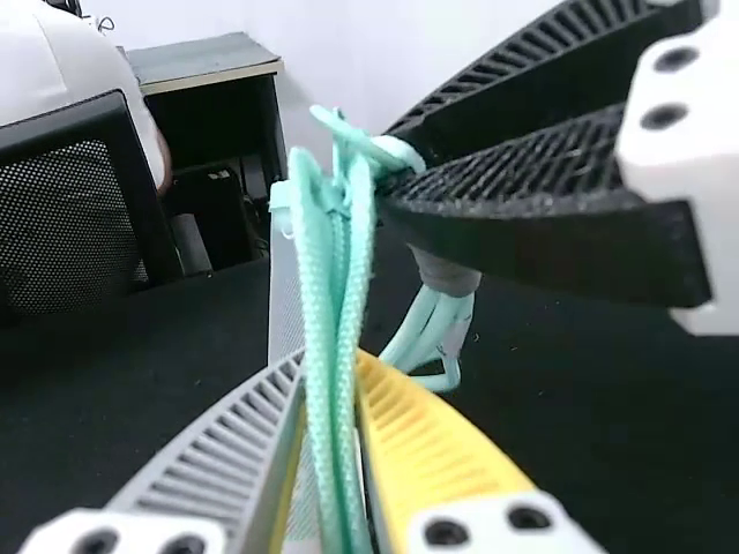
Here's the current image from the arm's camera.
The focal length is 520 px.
### Distance from camera: which is greater, pixel column 403, row 383 or pixel column 440, row 493?
[A] pixel column 403, row 383
[B] pixel column 440, row 493
A

